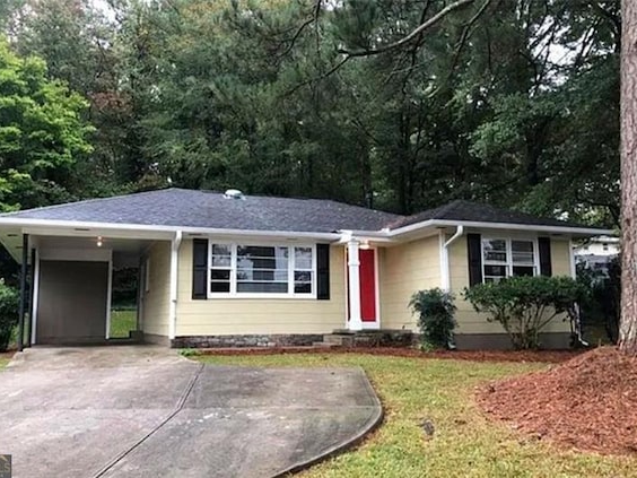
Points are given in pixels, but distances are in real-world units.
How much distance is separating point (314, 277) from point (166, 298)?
313 cm

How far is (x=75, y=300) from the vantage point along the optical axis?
14257mm

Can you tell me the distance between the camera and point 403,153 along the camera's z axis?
69.9 feet

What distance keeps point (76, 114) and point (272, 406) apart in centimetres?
1866

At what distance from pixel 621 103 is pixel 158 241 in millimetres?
9223

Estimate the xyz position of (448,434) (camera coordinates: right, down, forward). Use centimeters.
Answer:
(103, 154, 435)

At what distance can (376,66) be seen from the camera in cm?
1038

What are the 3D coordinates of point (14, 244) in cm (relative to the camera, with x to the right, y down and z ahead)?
(-691, 13, 1223)

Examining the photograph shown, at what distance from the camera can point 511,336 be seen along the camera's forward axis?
35.3 feet

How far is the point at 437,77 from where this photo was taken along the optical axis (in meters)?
11.6

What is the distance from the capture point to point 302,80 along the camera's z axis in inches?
366

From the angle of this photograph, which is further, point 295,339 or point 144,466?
point 295,339

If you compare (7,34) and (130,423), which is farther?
(7,34)

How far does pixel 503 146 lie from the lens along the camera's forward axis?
1293cm

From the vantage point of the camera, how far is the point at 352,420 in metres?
4.75

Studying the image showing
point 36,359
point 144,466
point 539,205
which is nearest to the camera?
point 144,466

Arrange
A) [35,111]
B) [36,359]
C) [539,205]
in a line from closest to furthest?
[36,359] → [539,205] → [35,111]

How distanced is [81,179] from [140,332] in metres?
10.0

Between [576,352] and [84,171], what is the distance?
1863cm

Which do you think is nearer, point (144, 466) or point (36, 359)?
point (144, 466)

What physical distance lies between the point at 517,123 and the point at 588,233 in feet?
8.93

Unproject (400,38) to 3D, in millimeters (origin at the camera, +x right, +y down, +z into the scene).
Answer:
(1434, -3508, 9647)

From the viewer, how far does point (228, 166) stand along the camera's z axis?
20488 mm
